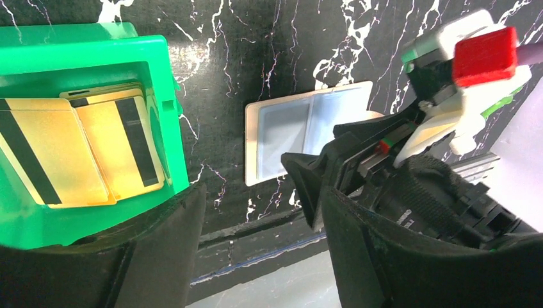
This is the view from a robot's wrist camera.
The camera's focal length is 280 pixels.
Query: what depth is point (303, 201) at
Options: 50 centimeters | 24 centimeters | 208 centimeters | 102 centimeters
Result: 24 centimeters
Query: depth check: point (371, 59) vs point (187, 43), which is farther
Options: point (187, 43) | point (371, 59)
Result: point (371, 59)
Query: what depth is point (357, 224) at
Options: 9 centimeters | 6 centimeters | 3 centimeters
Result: 9 centimeters
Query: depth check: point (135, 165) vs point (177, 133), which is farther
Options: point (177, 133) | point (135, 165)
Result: point (135, 165)
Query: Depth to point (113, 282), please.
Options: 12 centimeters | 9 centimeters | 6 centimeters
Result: 6 centimeters
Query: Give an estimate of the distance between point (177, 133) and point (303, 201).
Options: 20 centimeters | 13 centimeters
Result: 13 centimeters
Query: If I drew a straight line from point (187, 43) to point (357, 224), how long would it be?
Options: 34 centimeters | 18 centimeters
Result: 18 centimeters
